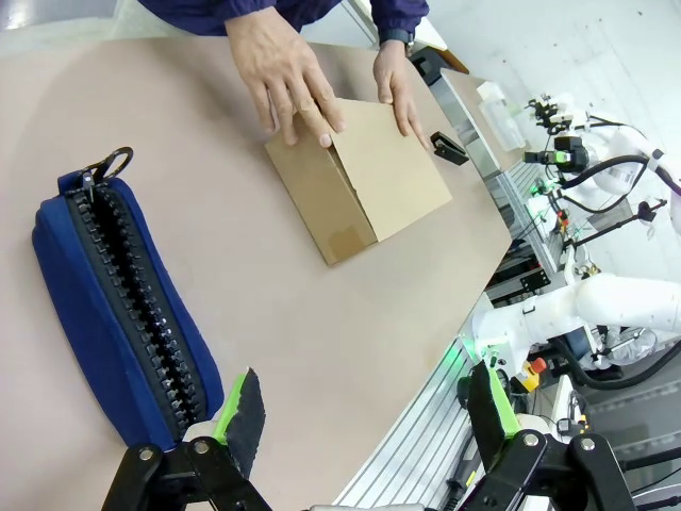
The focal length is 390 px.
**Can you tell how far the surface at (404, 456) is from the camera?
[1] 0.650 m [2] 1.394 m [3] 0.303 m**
1

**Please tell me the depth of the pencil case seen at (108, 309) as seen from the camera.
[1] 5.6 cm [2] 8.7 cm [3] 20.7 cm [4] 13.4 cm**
3

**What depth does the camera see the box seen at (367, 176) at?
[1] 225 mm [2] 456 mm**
2

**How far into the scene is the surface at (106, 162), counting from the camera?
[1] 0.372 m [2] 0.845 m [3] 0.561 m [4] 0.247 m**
4

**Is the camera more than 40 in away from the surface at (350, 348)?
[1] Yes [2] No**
2

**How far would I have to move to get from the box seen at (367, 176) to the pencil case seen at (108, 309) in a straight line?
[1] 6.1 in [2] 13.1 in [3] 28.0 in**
2

